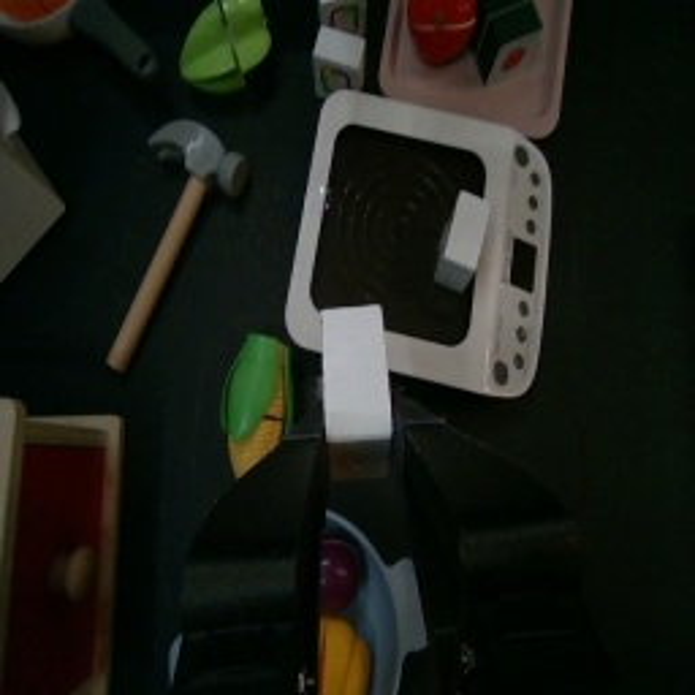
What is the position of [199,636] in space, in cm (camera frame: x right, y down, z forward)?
(-2.5, 3.5, 7.0)

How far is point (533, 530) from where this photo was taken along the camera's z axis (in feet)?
0.238

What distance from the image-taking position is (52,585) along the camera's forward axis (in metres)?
0.248

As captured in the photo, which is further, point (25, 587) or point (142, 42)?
point (142, 42)

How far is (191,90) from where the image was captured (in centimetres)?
34.9

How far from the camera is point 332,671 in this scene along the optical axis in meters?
0.239

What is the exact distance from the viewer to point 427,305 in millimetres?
287

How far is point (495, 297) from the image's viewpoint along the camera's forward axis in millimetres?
285

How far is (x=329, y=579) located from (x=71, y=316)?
0.248 m

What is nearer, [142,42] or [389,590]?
[389,590]

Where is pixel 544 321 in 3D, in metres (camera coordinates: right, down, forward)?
(0.144, -0.016, 0.312)

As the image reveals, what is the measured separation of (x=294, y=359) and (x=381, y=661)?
16.1cm

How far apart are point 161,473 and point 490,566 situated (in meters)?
0.288

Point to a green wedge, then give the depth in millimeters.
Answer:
[251, 389], 276 millimeters

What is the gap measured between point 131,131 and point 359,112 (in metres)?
0.191

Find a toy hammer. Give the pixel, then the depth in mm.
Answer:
[177, 232], 316 mm

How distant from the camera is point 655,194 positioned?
322 millimetres

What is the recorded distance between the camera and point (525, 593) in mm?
71

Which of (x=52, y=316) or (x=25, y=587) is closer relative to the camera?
(x=25, y=587)
